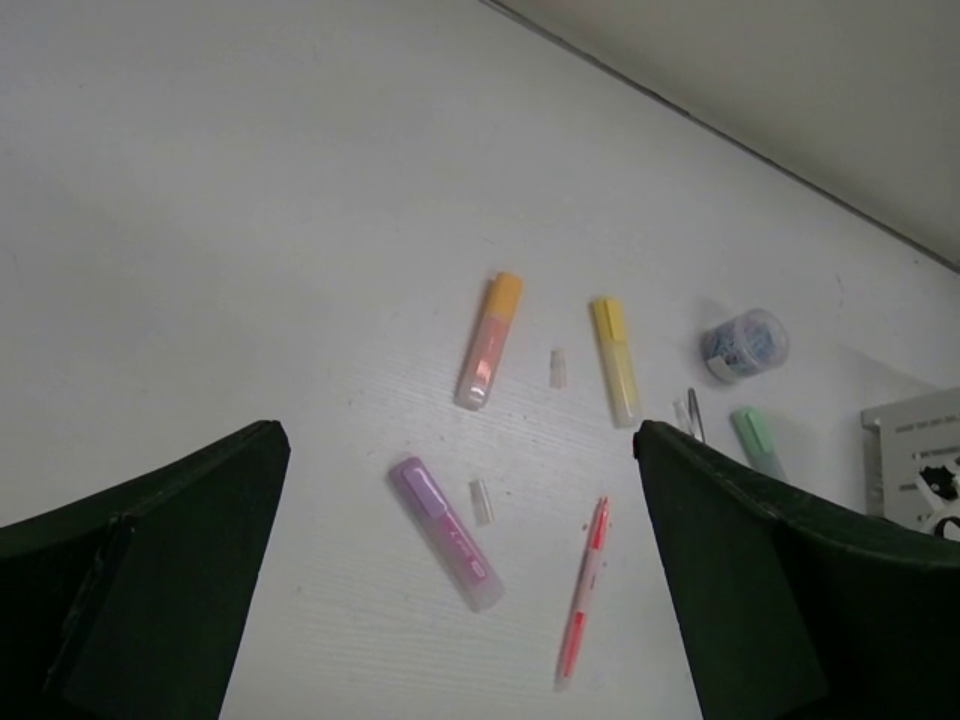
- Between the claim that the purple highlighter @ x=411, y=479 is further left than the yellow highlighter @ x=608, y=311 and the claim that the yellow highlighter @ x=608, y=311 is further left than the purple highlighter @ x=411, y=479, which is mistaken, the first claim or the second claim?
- the second claim
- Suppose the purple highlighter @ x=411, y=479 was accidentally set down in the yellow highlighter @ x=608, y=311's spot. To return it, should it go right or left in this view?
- left
